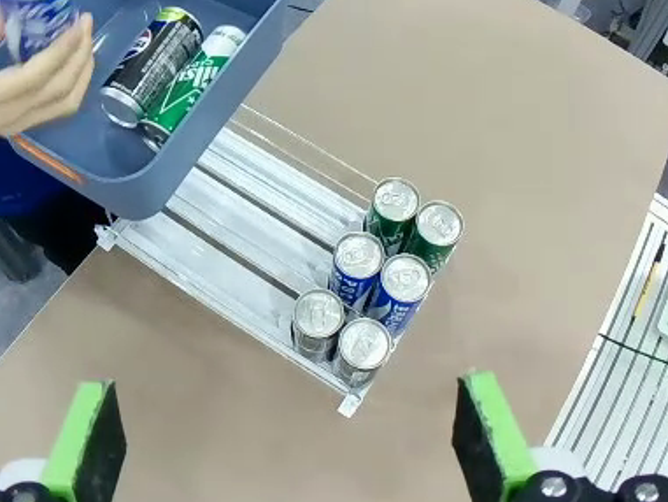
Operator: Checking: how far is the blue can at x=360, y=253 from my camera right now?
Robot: 63.2 cm
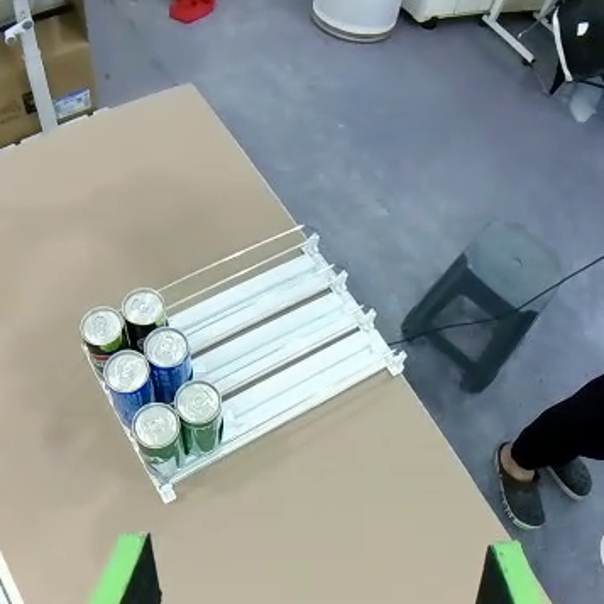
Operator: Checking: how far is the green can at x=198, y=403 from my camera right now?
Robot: 65.7 cm
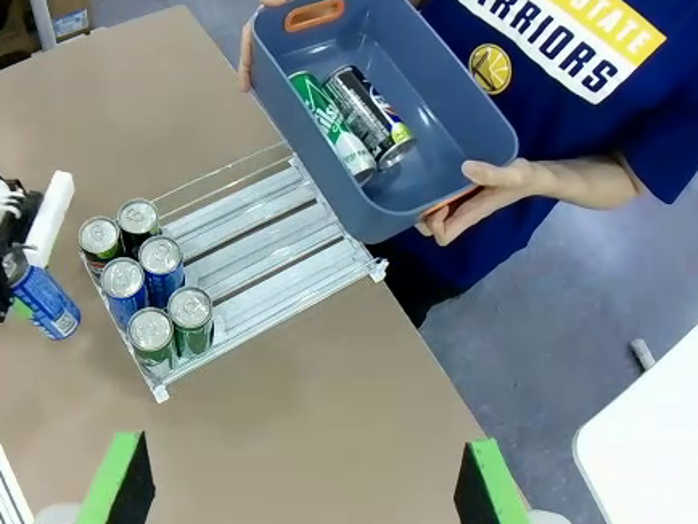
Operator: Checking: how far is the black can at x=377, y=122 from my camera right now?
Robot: 58.9 cm
